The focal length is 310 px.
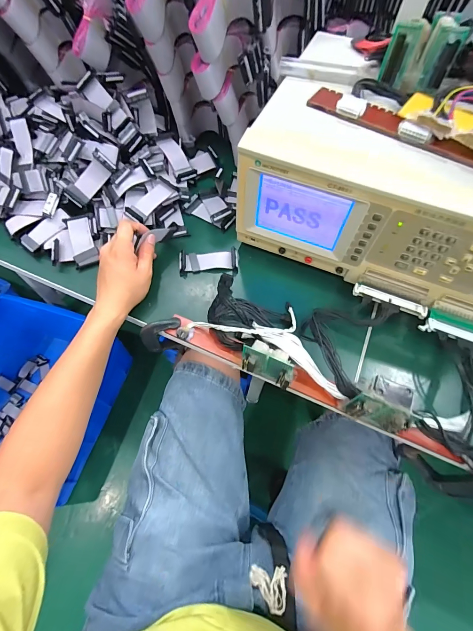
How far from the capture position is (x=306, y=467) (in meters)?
0.54

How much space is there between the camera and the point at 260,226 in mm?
461

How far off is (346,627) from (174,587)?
233 mm

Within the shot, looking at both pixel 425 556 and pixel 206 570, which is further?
pixel 425 556

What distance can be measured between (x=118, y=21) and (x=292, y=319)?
55.0cm

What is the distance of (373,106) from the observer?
0.39m

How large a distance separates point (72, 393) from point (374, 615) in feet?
1.22

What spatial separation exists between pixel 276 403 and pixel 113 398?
0.60m

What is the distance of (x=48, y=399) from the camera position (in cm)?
37.4

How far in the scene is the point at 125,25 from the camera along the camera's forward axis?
1.626 feet

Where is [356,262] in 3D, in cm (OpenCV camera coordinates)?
(17.1, -7.6, 43.6)

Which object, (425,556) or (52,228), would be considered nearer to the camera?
(52,228)

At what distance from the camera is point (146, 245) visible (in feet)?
1.47

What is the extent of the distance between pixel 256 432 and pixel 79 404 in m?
0.82

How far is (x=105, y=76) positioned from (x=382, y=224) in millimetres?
498

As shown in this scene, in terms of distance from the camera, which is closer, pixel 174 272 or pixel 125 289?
pixel 125 289

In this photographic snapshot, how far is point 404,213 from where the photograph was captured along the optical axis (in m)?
0.35

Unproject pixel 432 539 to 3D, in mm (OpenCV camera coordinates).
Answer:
(654, 748, 1019)

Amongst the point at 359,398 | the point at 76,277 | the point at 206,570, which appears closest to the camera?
the point at 359,398

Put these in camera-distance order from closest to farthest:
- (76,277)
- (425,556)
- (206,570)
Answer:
(206,570)
(76,277)
(425,556)

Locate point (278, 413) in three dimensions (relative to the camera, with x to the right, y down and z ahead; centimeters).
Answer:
(15.5, 36.0, 112.5)

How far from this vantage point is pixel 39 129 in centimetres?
53.2

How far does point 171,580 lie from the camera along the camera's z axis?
370 mm
